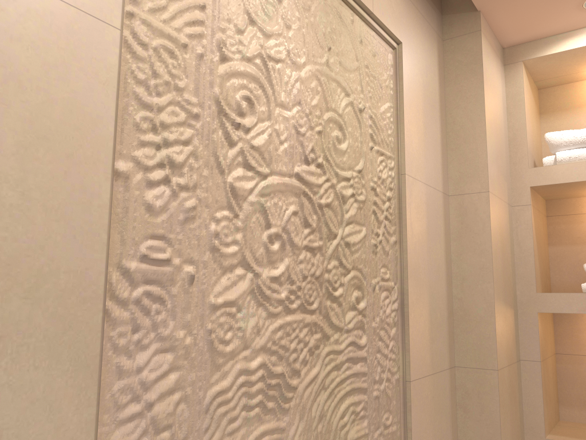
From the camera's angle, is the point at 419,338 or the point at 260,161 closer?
the point at 260,161

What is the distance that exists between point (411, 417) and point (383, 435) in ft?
0.49

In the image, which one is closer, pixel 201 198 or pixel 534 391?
pixel 201 198

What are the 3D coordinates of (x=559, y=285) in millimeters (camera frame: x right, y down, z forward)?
(1243, 303, 2368)

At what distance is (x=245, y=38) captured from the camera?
1045 millimetres

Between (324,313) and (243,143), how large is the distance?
1.51ft

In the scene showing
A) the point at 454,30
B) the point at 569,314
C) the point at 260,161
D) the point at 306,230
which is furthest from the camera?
the point at 569,314

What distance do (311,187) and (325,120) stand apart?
0.65 ft

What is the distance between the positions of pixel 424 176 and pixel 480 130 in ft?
1.17

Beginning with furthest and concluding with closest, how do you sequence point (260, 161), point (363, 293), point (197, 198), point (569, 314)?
point (569, 314) > point (363, 293) > point (260, 161) > point (197, 198)

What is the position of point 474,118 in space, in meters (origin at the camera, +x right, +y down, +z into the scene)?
(0.70, -0.39, 1.94)

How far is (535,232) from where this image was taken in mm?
2162

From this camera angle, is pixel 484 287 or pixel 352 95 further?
pixel 484 287

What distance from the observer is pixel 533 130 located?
7.59 feet

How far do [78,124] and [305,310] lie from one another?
655mm

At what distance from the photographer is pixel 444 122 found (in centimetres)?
199

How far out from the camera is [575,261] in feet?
7.68

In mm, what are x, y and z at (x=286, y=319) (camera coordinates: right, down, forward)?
(-13, 213, 1087)

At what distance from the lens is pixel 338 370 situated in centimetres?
125

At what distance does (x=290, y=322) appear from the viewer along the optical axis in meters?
1.09

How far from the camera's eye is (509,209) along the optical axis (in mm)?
2126

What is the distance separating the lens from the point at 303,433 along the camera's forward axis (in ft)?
3.61

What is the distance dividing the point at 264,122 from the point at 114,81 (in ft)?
1.30
